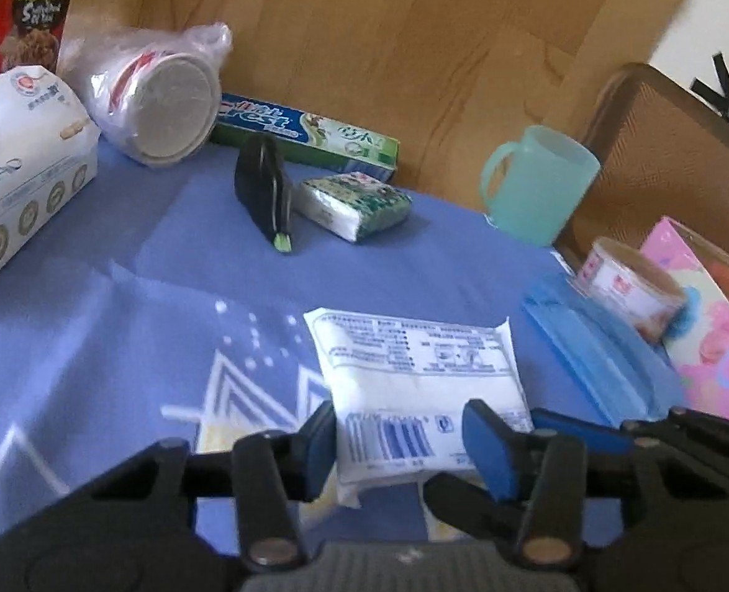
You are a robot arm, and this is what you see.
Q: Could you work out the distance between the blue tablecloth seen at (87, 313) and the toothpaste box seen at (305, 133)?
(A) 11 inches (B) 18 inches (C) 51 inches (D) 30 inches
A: A
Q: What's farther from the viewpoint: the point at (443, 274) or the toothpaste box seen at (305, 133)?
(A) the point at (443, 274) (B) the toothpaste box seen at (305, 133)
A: B
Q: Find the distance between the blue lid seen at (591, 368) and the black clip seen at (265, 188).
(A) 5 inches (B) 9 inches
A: B
